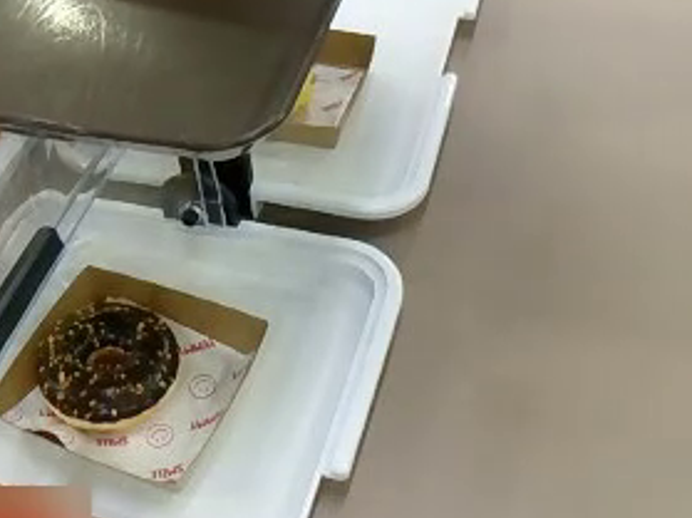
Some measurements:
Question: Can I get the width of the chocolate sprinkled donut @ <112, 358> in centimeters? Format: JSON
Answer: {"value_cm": 9.1}

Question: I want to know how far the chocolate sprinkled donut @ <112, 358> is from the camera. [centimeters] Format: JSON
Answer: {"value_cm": 57.1}

